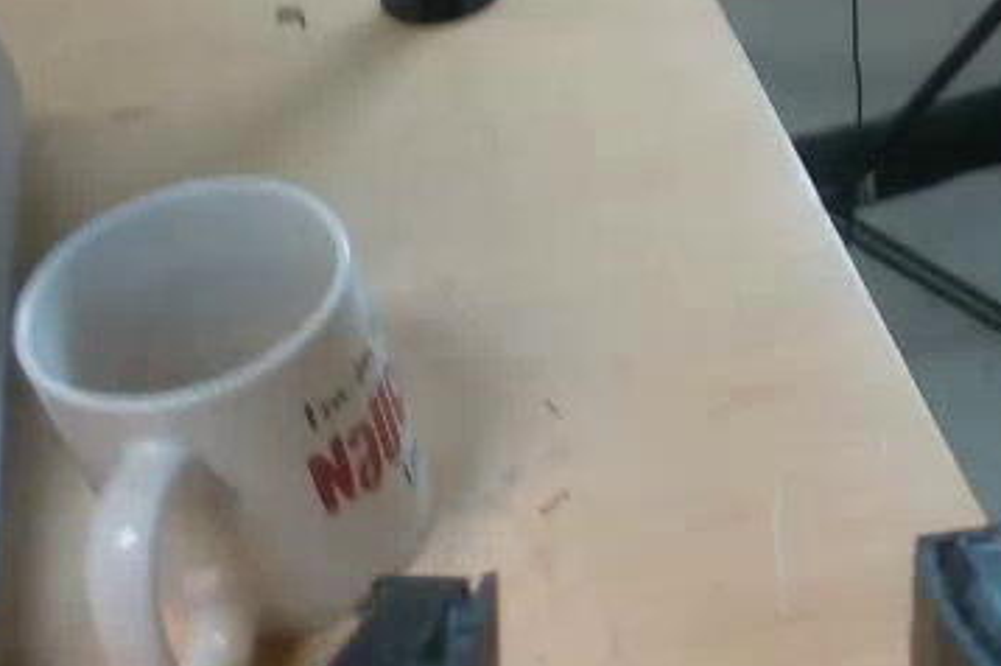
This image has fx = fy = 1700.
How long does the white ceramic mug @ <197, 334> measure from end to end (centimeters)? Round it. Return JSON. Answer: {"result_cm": 12}
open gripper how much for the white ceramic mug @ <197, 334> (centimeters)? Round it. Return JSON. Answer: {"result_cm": 7}
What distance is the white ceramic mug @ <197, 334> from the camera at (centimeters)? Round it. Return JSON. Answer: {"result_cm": 47}
